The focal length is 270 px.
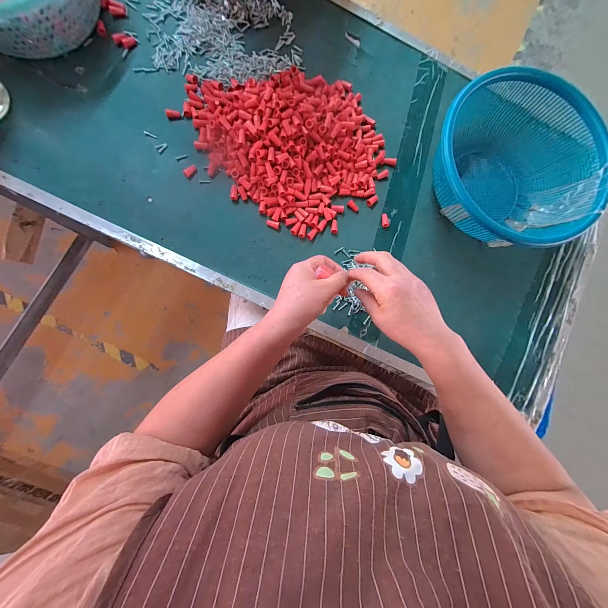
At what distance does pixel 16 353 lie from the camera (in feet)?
3.273

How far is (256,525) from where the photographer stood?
0.524 feet

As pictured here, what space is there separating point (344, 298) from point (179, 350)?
3.096 ft

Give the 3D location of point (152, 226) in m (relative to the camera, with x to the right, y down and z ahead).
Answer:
(-0.255, -0.131, 0.447)

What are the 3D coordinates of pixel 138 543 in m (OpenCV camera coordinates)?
(-0.095, 0.137, 0.152)

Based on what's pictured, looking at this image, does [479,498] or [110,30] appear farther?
[110,30]

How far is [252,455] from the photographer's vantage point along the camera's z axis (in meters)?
0.209

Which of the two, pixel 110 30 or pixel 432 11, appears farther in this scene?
pixel 432 11

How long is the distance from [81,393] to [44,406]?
0.500 ft

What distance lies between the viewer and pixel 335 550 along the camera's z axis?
0.492 feet

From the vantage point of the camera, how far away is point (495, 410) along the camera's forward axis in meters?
0.292

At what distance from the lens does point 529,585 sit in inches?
5.60

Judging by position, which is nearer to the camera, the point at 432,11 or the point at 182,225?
the point at 182,225

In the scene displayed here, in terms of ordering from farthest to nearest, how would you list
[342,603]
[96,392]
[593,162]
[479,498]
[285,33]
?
[96,392] > [285,33] > [593,162] > [479,498] > [342,603]

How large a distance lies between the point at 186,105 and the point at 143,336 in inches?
38.02

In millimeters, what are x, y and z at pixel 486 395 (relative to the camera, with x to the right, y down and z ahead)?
(203, 101, 294)

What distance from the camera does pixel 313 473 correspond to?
195 mm

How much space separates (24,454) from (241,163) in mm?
1401

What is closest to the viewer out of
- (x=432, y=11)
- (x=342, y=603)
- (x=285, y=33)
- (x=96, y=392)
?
(x=342, y=603)

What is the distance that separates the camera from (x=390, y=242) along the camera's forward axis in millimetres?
491

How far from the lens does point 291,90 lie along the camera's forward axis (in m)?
0.469

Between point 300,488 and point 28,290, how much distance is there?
1.458 m

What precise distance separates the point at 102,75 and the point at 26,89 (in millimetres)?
121
